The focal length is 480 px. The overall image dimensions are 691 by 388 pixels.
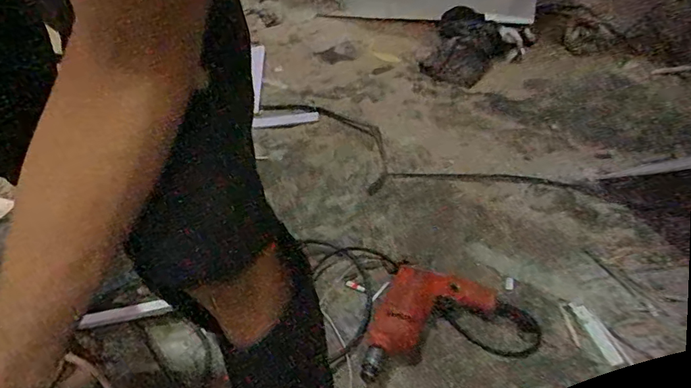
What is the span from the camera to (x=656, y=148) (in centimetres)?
86.6

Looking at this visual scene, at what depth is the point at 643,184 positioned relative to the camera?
911 millimetres

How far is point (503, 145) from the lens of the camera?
1.234 metres

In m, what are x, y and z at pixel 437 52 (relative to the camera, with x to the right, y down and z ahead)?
(0.261, -0.401, 1.368)

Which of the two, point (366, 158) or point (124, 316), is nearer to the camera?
point (124, 316)

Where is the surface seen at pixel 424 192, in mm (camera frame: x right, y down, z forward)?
(173, -4, 1055)

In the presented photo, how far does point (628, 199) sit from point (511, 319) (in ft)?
1.148

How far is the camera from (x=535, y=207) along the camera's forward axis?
3.321 ft

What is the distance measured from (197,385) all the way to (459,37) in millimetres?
1044

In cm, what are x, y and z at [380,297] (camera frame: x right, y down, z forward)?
(6.2, 18.4, 85.8)

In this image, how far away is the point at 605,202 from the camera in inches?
38.57

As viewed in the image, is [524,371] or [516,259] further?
[516,259]

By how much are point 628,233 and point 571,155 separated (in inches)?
9.03

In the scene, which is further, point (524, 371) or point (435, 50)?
point (435, 50)

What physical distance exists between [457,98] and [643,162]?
52.1cm

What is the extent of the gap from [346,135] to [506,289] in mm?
519

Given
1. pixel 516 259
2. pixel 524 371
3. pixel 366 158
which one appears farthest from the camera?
pixel 366 158

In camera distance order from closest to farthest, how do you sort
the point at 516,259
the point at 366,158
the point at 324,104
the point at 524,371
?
the point at 524,371, the point at 516,259, the point at 366,158, the point at 324,104

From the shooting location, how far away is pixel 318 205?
3.446ft

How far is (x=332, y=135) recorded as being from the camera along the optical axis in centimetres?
118.1

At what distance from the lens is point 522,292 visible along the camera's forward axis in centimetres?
85.8

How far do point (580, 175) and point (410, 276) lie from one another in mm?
458

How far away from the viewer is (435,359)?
78.0 centimetres
